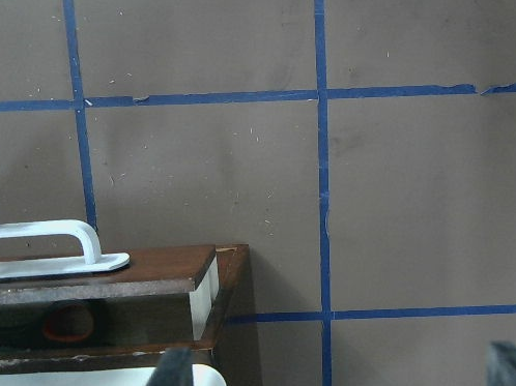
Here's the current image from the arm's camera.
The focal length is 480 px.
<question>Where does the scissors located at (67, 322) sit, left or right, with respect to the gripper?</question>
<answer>left</answer>
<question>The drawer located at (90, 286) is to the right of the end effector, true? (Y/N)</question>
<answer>N</answer>
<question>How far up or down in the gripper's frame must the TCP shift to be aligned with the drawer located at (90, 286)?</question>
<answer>down 1.5 in</answer>
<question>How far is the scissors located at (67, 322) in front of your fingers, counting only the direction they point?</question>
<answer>8.0 in</answer>
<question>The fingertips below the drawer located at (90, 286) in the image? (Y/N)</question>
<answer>Y</answer>
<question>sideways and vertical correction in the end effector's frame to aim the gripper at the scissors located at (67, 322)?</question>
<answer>left 7.7 in, then down 2.9 in</answer>
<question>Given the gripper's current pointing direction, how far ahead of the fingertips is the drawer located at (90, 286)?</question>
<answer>7.4 in</answer>
